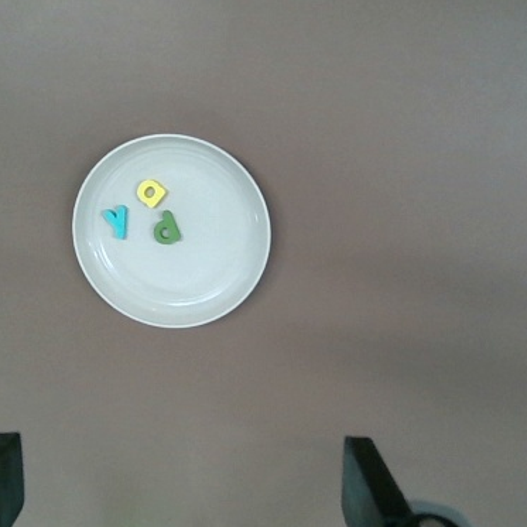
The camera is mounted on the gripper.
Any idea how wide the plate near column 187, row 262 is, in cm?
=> 19.9 cm
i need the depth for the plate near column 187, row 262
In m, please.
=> 0.572 m
